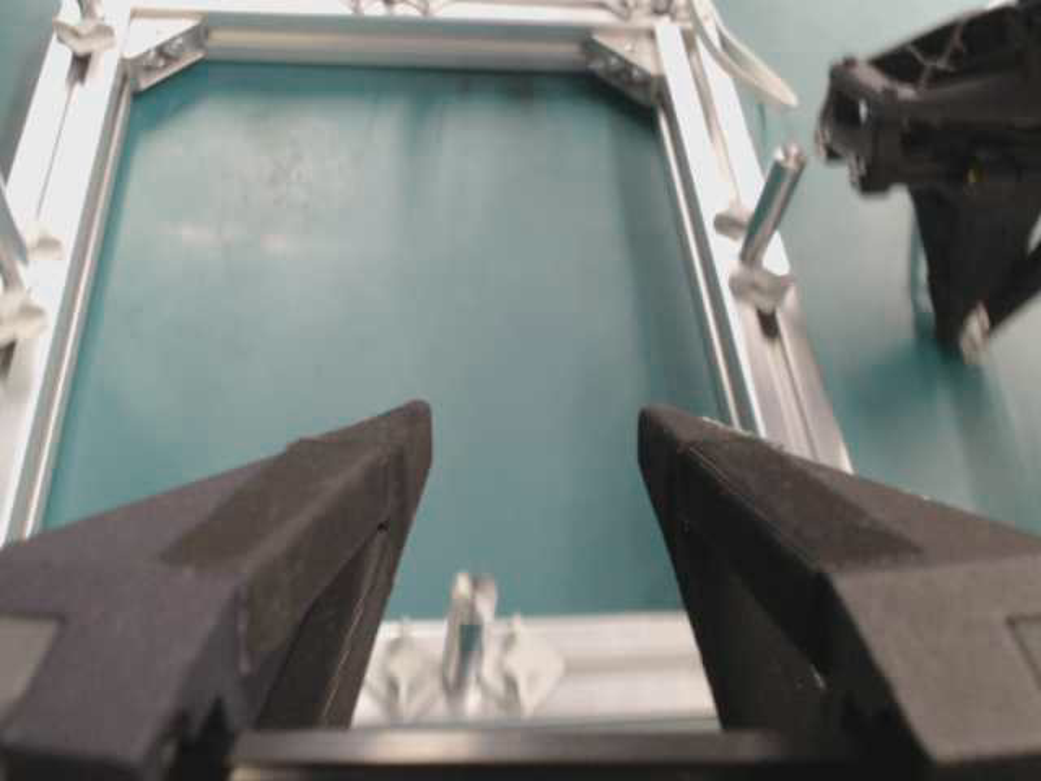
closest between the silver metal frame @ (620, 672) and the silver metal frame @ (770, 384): The silver metal frame @ (620, 672).
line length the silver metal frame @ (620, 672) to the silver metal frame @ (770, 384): 125 millimetres.
